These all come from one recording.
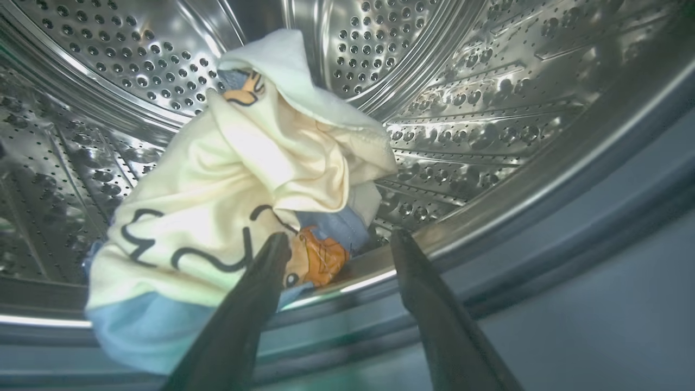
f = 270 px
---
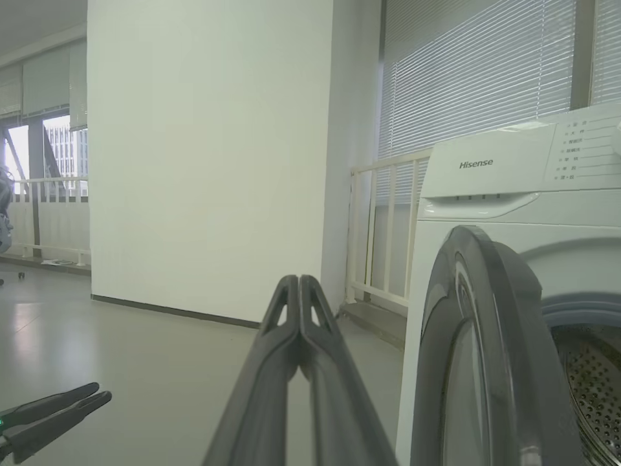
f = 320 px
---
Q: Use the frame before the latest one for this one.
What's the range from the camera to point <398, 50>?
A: It's about 0.283m away.
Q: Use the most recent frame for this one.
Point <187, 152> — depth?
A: Its depth is about 2.059m.
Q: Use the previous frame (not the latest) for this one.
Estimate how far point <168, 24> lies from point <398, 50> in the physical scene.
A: Straight line: 0.231m.
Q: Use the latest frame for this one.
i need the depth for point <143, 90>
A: Somewhere near 2.097m.
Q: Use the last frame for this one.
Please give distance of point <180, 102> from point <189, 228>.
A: 0.806m or so.
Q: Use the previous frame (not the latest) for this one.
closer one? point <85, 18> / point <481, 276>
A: Closer: point <481, 276>
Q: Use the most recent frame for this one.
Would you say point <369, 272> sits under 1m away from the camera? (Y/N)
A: N.
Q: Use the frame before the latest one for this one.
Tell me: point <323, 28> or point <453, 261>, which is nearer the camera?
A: Point <453, 261> is closest.
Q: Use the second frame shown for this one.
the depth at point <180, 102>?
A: That's 2.047m.
